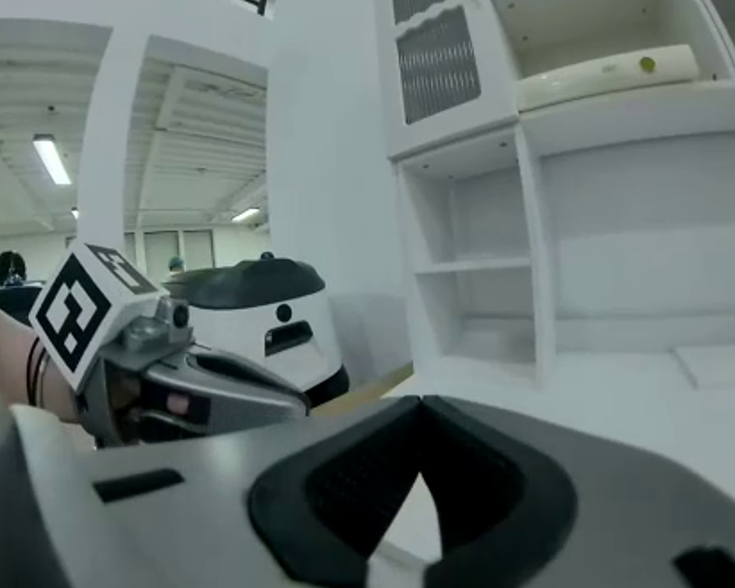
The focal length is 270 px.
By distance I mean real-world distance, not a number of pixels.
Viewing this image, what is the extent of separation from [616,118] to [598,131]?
0.208 ft

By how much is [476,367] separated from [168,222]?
6.708 meters

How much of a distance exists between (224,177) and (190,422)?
15.430 feet

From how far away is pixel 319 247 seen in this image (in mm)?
1224

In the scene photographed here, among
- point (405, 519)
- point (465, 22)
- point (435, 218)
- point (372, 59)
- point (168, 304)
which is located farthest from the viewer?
point (372, 59)

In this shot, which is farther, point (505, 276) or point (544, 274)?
point (505, 276)

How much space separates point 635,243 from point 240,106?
3.028 metres

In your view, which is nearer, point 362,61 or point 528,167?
point 528,167

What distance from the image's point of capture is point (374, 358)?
1.085 metres

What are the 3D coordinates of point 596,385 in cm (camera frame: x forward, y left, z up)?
(38.4, -41.6, -18.3)

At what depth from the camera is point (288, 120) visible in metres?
1.284

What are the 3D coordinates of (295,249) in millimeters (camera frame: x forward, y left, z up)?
(1362, 365, 222)

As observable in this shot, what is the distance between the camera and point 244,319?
710mm

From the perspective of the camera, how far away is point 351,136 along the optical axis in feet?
3.180

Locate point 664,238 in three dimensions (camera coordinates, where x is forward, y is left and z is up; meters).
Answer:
(0.369, -0.644, 0.110)

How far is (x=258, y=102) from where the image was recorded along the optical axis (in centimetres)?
215.9

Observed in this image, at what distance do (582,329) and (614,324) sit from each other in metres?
0.079

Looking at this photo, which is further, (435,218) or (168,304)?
(435,218)

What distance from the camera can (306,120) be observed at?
1.166 m

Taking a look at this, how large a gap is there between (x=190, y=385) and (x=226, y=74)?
84.31 inches

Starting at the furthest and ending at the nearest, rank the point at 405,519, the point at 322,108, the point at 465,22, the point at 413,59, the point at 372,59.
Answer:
the point at 322,108 → the point at 372,59 → the point at 413,59 → the point at 465,22 → the point at 405,519

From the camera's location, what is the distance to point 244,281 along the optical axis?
726 mm

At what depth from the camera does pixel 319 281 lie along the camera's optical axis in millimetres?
944
